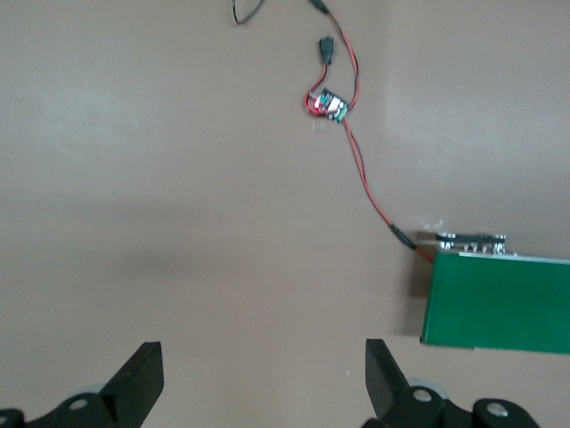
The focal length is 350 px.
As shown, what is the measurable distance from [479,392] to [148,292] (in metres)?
0.623

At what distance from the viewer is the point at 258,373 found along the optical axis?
2.025ft

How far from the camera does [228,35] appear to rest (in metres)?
0.529

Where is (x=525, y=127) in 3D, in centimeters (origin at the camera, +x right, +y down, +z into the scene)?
(38.7, -14.8, 55.6)

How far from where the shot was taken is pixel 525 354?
61.7 cm

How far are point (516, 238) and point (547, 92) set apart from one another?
240 millimetres

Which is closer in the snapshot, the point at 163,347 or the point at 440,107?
the point at 440,107

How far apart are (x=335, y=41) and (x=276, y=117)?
147 mm

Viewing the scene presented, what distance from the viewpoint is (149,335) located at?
0.604 m

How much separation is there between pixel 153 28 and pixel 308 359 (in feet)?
1.980

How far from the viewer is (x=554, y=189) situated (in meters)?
0.572

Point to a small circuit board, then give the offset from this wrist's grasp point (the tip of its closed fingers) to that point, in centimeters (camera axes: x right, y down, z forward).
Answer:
[329, 106], offset (7.6, -23.6, 37.5)

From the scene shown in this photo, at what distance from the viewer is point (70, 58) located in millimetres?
532

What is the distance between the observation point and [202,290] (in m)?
0.592

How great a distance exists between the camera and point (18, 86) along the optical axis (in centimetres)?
53.8

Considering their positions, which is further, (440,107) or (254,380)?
(254,380)

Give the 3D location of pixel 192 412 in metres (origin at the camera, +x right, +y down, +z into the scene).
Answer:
(-0.174, 0.356, 0.628)

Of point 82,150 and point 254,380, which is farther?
point 254,380
